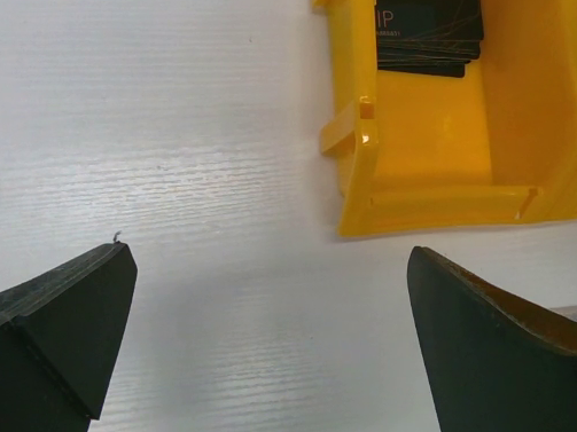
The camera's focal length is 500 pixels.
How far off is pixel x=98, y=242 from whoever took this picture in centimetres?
26.9
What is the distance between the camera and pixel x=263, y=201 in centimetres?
28.6
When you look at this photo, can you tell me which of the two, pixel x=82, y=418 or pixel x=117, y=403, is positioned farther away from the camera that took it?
pixel x=117, y=403
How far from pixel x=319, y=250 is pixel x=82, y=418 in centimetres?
19.0
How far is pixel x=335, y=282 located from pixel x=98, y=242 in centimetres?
13.4
